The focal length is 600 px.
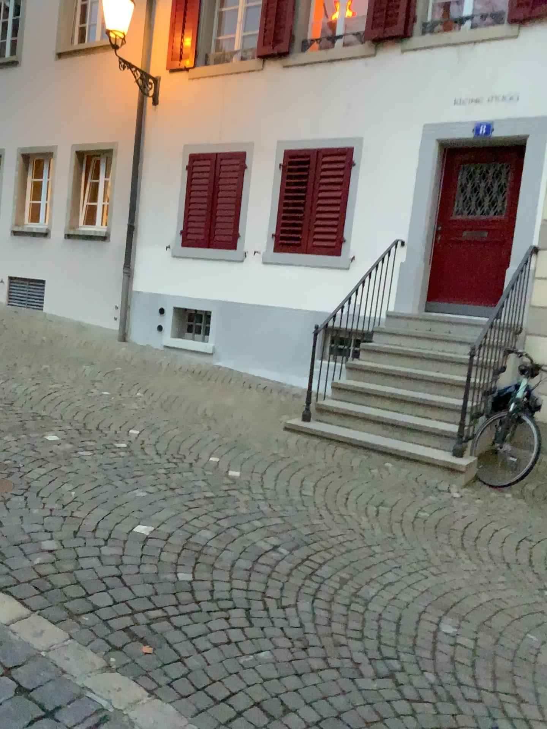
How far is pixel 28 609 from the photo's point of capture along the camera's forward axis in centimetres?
235

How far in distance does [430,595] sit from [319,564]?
22.6 inches

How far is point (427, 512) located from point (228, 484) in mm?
1404

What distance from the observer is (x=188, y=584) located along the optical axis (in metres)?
2.76

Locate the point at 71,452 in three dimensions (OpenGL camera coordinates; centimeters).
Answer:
(-140, -67, -420)

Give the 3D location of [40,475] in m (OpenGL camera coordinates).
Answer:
(-1.43, -0.73, -3.71)

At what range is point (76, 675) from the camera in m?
2.04

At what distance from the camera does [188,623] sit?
8.07 ft

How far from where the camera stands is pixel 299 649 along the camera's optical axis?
7.94 ft

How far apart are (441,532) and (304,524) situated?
3.05ft

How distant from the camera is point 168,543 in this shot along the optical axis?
3.11 metres

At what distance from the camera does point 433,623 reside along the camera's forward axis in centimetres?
278

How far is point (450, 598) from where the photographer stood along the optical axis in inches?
120

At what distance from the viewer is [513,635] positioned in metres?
2.80

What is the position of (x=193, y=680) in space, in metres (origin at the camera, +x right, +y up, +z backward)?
(-0.28, -1.15, -2.14)
